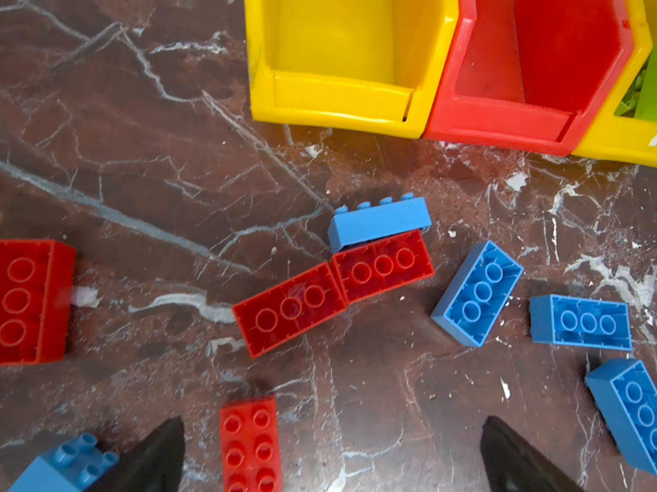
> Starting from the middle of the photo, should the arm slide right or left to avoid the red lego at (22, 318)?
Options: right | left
right
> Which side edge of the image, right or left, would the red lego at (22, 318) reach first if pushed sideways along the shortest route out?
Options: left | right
left
